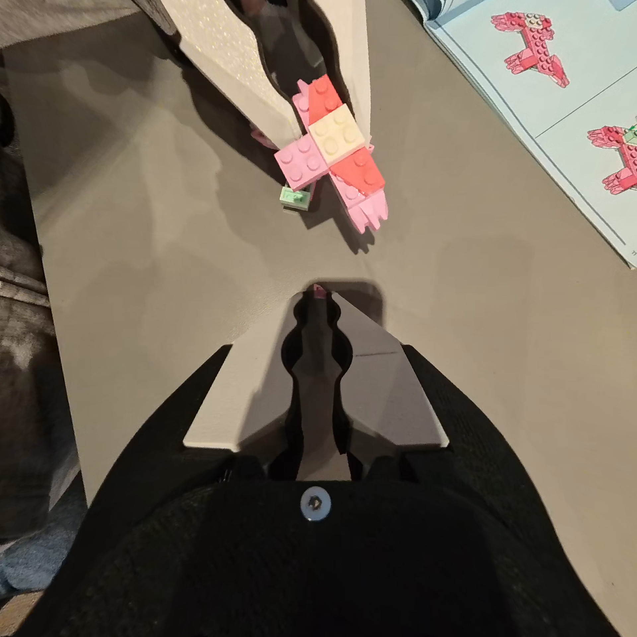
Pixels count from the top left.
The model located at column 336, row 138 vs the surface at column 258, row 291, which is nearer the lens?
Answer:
The closer one is the model located at column 336, row 138.
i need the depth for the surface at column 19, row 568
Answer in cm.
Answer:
I'd estimate 23.9 cm.
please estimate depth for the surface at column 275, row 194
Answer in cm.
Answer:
The depth is 16.2 cm.
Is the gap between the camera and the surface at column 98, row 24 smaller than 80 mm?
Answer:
No.
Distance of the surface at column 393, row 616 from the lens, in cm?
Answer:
3.8 cm from the camera.
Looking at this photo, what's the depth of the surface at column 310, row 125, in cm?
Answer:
It's roughly 10.2 cm from the lens.
